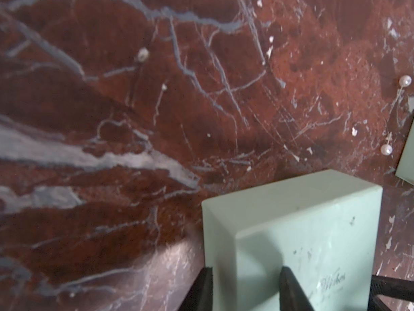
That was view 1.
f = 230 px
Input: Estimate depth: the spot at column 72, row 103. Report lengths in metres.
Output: 0.087 meters
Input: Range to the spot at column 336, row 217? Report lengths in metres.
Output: 0.099 meters
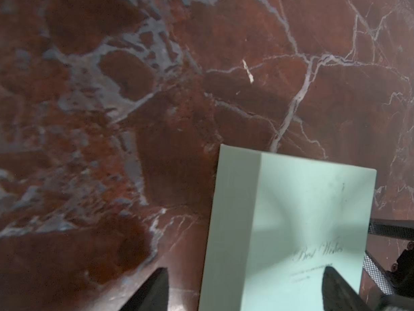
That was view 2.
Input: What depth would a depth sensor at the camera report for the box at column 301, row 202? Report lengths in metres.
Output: 0.097 meters
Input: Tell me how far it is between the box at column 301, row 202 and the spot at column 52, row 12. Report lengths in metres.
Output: 0.115 meters
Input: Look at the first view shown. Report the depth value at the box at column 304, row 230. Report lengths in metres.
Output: 0.092 meters
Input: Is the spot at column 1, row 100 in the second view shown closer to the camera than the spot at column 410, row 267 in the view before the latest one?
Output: yes
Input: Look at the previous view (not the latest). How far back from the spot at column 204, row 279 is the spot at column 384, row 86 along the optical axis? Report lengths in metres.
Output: 0.058 meters
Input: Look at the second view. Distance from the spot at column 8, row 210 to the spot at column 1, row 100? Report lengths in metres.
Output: 0.034 meters
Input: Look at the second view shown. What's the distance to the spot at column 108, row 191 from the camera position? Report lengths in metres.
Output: 0.100 meters
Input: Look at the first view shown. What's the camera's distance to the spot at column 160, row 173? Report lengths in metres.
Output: 0.103 meters
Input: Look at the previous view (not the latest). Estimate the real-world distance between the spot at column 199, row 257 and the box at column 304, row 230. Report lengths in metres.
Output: 0.055 meters
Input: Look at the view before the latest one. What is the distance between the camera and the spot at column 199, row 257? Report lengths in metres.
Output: 0.118 meters
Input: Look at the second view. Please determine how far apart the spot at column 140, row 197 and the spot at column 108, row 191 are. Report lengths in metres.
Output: 0.012 meters
